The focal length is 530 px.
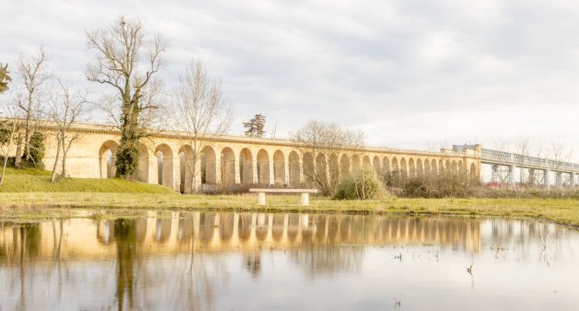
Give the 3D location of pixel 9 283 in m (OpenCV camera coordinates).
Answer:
(-3.26, 1.50, 6.19)

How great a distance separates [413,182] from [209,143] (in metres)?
23.3

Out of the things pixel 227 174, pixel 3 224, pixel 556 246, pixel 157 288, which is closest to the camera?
pixel 157 288

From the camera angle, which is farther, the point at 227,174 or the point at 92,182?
the point at 227,174

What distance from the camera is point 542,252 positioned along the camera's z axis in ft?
32.5

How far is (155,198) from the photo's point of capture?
1044 inches

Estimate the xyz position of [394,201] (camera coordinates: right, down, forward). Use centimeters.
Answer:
(502, 221, 2538)

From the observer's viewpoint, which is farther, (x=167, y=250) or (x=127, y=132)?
(x=127, y=132)

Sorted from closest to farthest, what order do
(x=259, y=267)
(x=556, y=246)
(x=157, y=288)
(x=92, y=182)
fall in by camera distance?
(x=157, y=288) → (x=259, y=267) → (x=556, y=246) → (x=92, y=182)

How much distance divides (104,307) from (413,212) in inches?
626

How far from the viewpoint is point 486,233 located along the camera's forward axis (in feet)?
43.4

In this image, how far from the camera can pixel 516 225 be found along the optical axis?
15.9 meters

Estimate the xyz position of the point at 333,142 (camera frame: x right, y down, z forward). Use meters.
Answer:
(3.58, -1.10, 43.56)

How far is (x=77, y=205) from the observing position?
2042cm

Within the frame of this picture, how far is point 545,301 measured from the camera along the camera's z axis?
6.05 metres

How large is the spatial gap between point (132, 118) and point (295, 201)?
1823 centimetres

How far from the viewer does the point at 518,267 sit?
8258 millimetres

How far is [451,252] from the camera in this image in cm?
977

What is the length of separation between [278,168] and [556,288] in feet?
196

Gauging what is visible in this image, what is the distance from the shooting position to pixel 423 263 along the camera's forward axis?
848 centimetres

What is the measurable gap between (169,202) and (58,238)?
12697 millimetres

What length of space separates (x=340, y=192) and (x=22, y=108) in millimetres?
24160

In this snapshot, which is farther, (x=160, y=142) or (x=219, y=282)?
(x=160, y=142)
